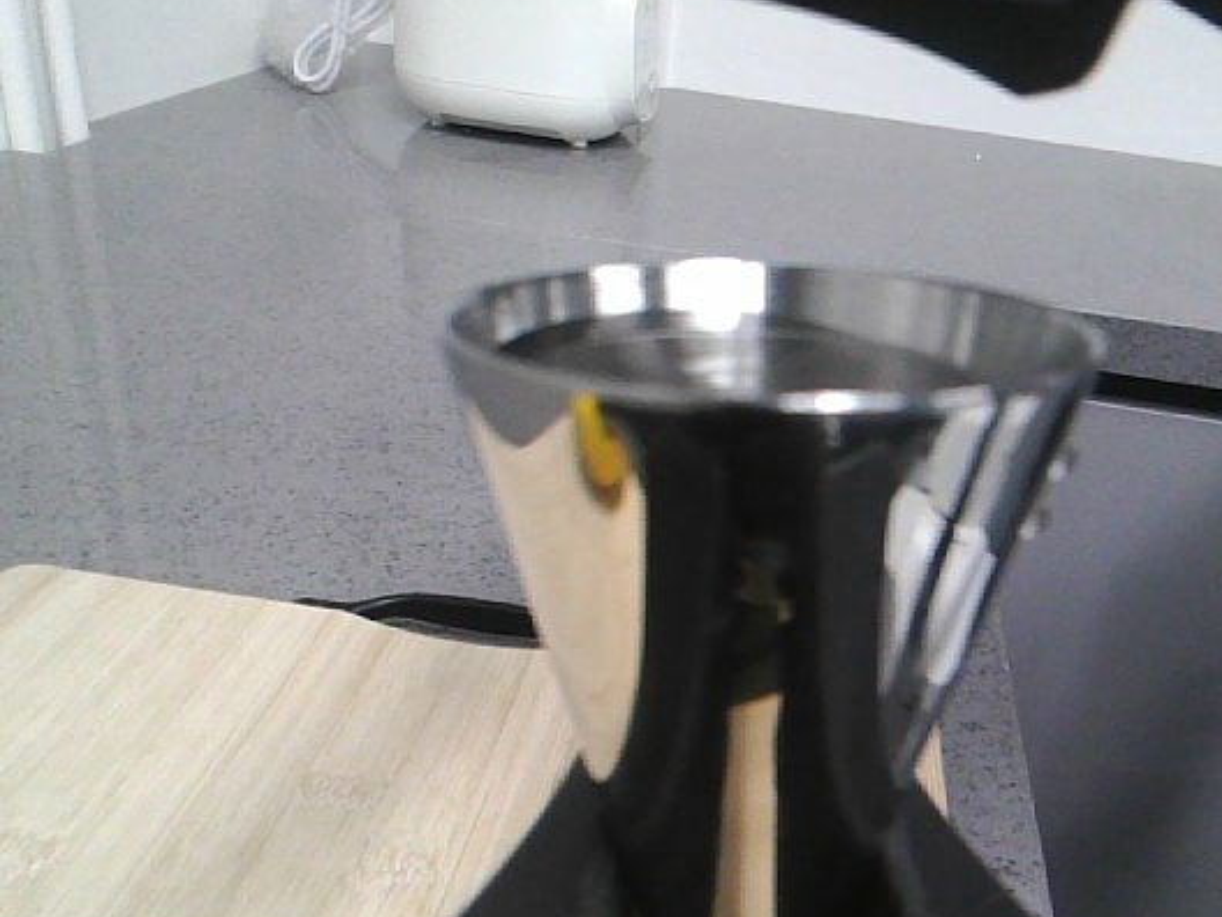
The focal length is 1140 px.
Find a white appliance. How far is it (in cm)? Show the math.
Pixel: (528, 56)
Endpoints: (394, 64), (658, 64)
Span in the image = 658 − 394 = 264 px
Real span ≈ 21.5 cm
Distance from the camera = focal length × real span / span in the image = 1140 × 21.5 / 264 = 92.8 cm
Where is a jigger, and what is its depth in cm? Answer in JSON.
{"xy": [764, 656], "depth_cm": 7.0}
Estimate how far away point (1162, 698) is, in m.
0.884
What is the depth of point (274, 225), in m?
0.694
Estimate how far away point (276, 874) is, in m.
0.254
